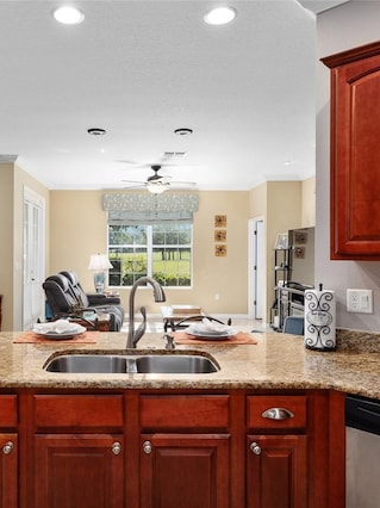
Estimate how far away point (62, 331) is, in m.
2.314
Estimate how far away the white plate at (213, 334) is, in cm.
230.5
